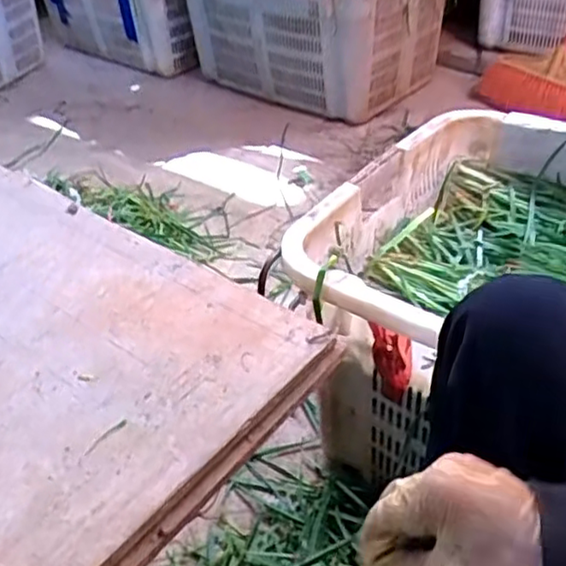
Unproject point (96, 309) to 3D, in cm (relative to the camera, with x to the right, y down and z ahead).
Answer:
(-16.3, 2.3, 59.3)

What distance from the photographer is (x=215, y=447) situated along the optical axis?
1.562 ft

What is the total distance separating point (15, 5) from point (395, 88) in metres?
1.077

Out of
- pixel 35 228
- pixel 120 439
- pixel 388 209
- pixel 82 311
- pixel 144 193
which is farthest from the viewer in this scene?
pixel 144 193

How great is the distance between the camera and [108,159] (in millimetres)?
1528

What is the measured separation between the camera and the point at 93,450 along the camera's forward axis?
47.6 centimetres

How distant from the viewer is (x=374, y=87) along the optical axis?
153.2cm

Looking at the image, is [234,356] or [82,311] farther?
[82,311]

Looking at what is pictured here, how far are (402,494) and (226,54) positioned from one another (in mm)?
1571

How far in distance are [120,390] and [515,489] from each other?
301mm

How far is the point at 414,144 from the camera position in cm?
89.5

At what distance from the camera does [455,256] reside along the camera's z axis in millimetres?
848

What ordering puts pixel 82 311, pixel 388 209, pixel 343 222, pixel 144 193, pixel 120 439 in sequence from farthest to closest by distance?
pixel 144 193, pixel 388 209, pixel 343 222, pixel 82 311, pixel 120 439

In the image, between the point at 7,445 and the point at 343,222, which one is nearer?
the point at 7,445

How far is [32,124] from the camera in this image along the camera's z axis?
1737mm

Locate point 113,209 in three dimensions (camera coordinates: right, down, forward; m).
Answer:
(-0.317, -0.138, 1.268)

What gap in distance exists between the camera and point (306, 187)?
145.3cm

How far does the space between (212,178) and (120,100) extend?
524mm

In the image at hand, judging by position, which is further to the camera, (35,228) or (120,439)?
(35,228)

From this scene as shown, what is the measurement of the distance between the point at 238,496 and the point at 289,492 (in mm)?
66

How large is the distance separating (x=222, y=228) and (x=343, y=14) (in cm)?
51.6

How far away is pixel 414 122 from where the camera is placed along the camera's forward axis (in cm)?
166.2

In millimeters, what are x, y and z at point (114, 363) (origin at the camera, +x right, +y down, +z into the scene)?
(-133, 64, 539)
